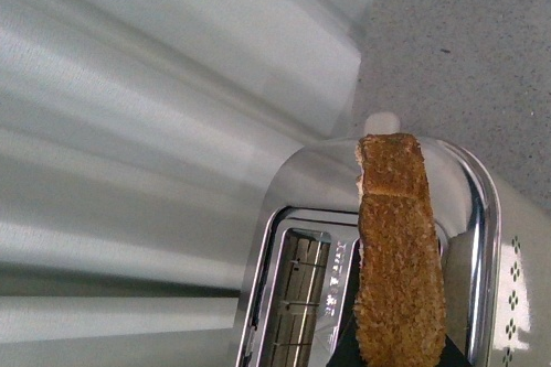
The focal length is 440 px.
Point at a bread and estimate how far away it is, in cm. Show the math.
Position in the image: (400, 303)
Edge pixels: (357, 298), (443, 298)
Size in pixels = 443 − 357 = 86 px
Physical size ≈ 1.6 cm
Distance = focal length × physical size / size in pixels = 440 × 1.6 / 86 = 8.2 cm
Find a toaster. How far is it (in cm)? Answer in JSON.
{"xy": [506, 256], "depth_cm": 20.0}
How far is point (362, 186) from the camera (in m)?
0.092
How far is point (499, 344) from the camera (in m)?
0.194
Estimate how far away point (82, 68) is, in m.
0.278
